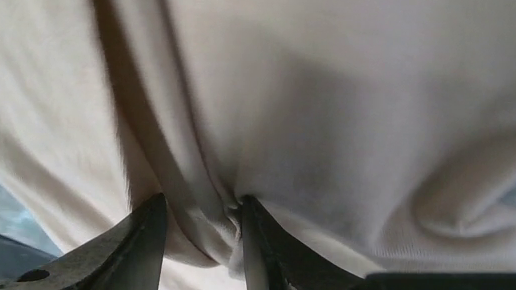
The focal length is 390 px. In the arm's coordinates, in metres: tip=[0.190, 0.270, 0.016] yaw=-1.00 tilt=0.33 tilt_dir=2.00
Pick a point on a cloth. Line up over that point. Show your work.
Cloth: pixel (325, 67)
Where the gripper would land: (203, 203)
Offset right in the picture ≈ 0.032 m
Offset up in the picture ≈ 0.064 m
Picture right, in the arm's axes = (cos(yaw), sin(yaw)) = (cos(-1.00), sin(-1.00)) = (0.540, -0.841)
Picture up, in the arm's axes = (-sin(yaw), cos(yaw)) = (0.841, 0.540)
Move = offset right × picture right + offset up × picture up = 0.032 × (0.540, -0.841) + 0.064 × (0.841, 0.540) = (0.071, 0.008) m
Goal = tip + move = (0.190, 0.270) + (0.071, 0.008) = (0.261, 0.278) m
Length of the move = √(0.071² + 0.008²) = 0.071 m
Lined up to begin with (within 0.02 m)? 0.071 ≥ 0.02, so no
